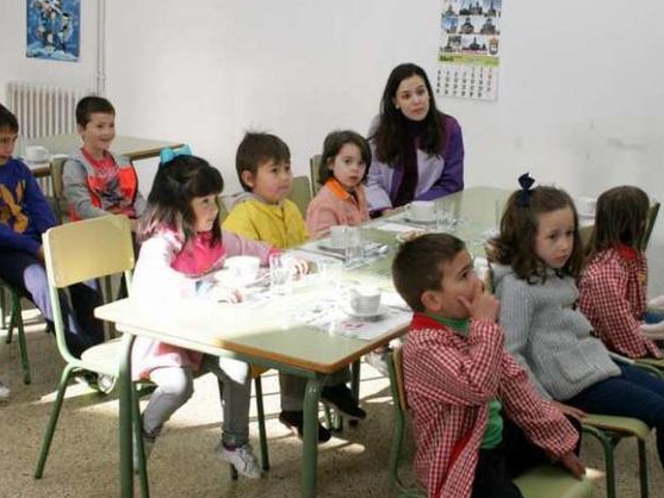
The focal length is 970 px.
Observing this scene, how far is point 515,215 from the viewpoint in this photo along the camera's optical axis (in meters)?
2.48

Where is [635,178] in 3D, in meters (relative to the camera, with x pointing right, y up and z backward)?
(1.48, 0.34, -4.69)

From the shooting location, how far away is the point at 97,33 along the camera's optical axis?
6.29m

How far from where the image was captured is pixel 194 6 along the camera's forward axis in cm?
591

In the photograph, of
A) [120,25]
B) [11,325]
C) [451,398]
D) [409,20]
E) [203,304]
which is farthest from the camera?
[120,25]

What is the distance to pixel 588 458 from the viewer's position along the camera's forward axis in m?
3.24

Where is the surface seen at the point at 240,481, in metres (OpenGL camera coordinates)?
(-0.28, -0.72, -2.99)

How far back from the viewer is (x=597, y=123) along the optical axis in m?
4.73

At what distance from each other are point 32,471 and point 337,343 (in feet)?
4.33

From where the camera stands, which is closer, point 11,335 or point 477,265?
point 477,265

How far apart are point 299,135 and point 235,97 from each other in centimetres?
51

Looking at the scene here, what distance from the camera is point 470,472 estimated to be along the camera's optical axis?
1999 mm

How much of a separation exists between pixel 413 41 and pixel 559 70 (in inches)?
32.6

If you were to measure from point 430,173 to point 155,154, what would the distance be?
5.22ft

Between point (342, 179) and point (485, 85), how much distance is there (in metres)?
1.69

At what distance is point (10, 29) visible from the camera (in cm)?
670

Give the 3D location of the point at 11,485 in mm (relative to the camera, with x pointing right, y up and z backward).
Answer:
(-970, -716, -2925)

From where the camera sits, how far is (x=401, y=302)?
2556mm

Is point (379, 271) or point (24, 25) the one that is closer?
point (379, 271)

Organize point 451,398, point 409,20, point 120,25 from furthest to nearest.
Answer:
point 120,25, point 409,20, point 451,398

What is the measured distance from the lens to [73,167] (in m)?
4.10

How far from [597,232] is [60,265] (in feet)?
5.23

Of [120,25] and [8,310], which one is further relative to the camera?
[120,25]
